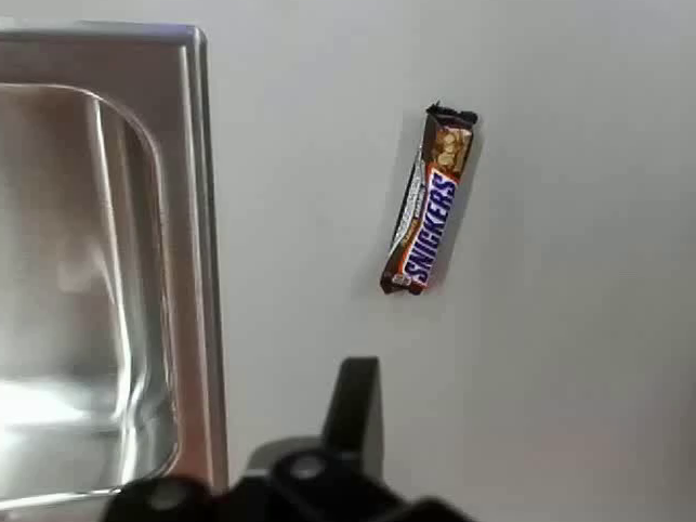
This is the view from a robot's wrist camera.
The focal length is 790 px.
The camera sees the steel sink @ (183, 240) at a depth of 507 mm.
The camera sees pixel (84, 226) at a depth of 598 mm.
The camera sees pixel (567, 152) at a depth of 521 mm.
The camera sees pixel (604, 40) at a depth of 488 mm.
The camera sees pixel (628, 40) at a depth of 490 mm.
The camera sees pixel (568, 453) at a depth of 650 mm.
